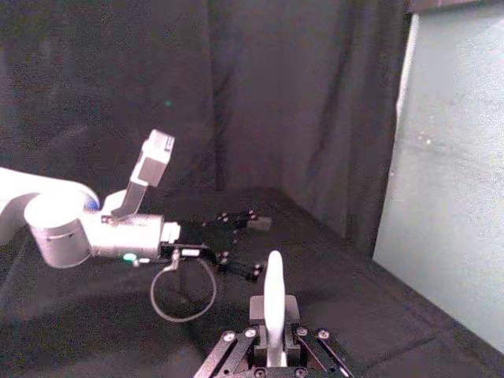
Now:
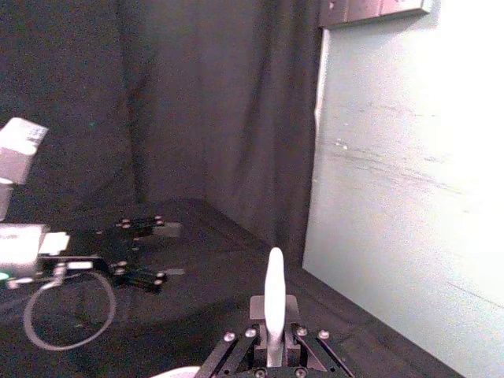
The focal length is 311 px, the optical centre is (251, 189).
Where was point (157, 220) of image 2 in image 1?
[250, 214]
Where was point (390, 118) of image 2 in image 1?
[485, 112]
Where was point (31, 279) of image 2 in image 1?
[149, 260]
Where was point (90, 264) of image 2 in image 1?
[198, 252]
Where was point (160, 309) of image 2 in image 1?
[249, 292]
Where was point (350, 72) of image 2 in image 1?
[439, 61]
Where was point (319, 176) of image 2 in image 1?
[396, 169]
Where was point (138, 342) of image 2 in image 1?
[234, 320]
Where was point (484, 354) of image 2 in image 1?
out of view
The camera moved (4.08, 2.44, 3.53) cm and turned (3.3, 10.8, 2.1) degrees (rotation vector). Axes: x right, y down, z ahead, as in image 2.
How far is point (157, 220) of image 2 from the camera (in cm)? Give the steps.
Same point in image 1: (250, 214)
Lens distortion: small
Corrected for the turn = (250, 214) rotated by (-3.3, -10.8, -2.1) degrees = (192, 234)
Parallax in x = 192 - 157 = 35 px
Pixels from centre = 192 - 251 = -59 px
Depth = (focal length × move right - pixels from centre × move ahead) / parallax = (311 × 4.08 - (-59) × 3.53) / 35 = (1268.88 - (-208.27)) / 35 = 1477.15 / 35 = 42.2 cm
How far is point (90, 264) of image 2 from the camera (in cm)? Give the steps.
Same point in image 1: (198, 252)
Lens distortion: small
Corrected for the turn = (198, 252) rotated by (-3.3, -10.8, -2.1) degrees = (137, 278)
Parallax in x = 137 - 90 = 47 px
Pixels from centre = 137 - 251 = -114 px
Depth = (focal length × move right - pixels from centre × move ahead) / parallax = (311 × 4.08 - (-114) × 3.53) / 47 = (1268.88 - (-402.42)) / 47 = 1671.3 / 47 = 35.6 cm
